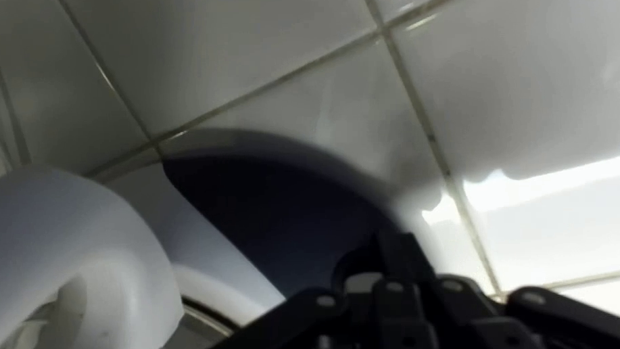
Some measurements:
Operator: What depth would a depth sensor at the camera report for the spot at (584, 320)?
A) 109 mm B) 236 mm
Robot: A) 109 mm
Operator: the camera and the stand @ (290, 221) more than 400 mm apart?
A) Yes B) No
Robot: B) No
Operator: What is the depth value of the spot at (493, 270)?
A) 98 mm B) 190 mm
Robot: B) 190 mm
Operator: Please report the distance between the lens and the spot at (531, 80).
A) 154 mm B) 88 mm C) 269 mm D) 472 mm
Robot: A) 154 mm
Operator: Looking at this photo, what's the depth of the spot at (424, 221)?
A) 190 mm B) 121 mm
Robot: A) 190 mm
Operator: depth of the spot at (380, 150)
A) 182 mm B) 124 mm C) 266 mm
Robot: A) 182 mm
